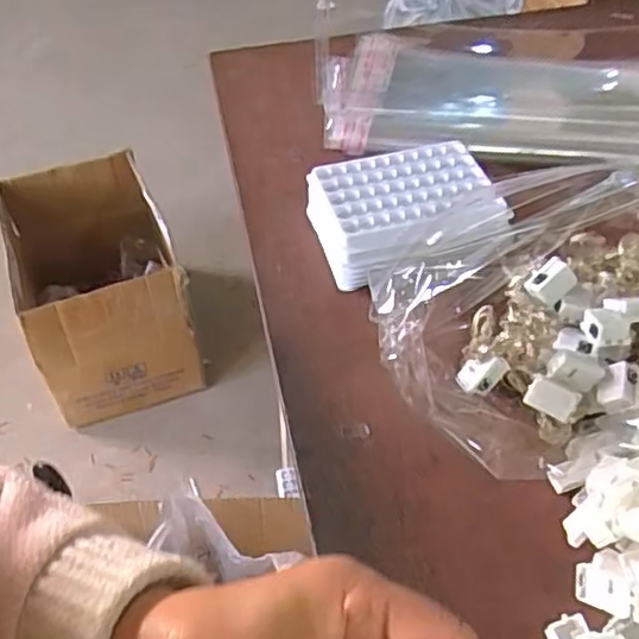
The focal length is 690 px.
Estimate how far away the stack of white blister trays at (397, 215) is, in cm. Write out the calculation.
Edges: (316, 236), (480, 166)
Actual size ≈ 13.3 cm
Size in pixels = √((480 − 316)² + (236 − 166)²) = 178 px
Distance = focal length × actual size / size in pixels = 690 × 13.3 / 178 = 51.6 cm
